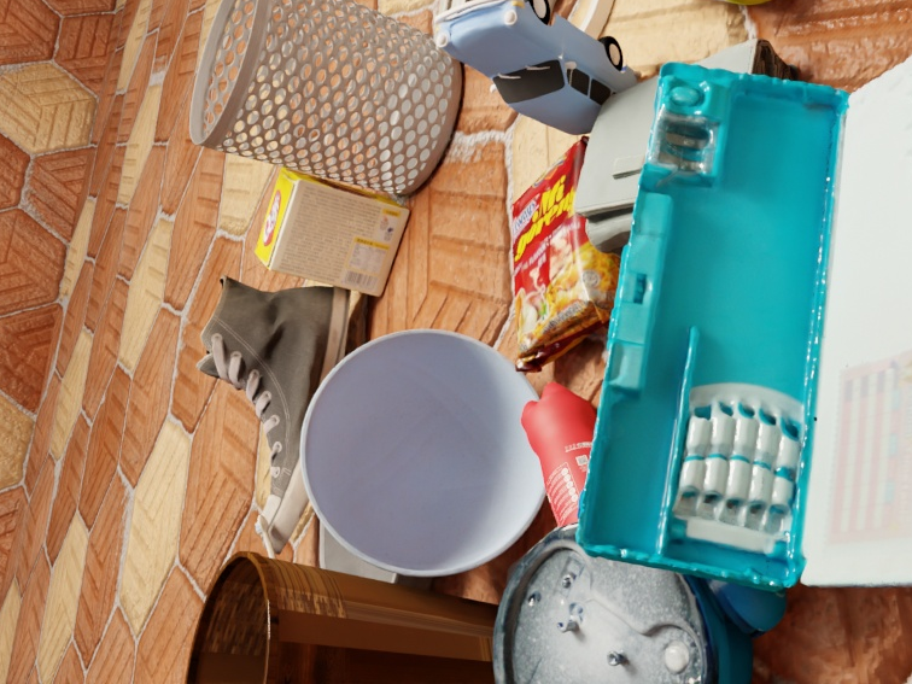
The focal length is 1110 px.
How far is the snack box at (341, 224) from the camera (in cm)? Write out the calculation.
Edge pixels: (264, 214), (396, 255)
Real span ≈ 12.0 cm
Span in pixels = √((396 - 264)² + (255 - 214)²) = 138 px
Distance from the camera = focal length · real span / span in pixels = 1110 · 12.0 / 138 = 96.5 cm
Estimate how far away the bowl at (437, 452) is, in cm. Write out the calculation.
Edge pixels: (422, 329), (422, 577)
Real span ≈ 15.3 cm
Span in pixels = 577 - 329 = 248 px
Distance from the camera = focal length · real span / span in pixels = 1110 · 15.3 / 248 = 68.5 cm
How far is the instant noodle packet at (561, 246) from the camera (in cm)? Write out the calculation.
Edge pixels: (586, 138), (525, 371)
Real span ≈ 15.0 cm
Span in pixels = √((586 - 525)² + (371 - 138)²) = 241 px
Distance from the camera = focal length · real span / span in pixels = 1110 · 15.0 / 241 = 69.1 cm
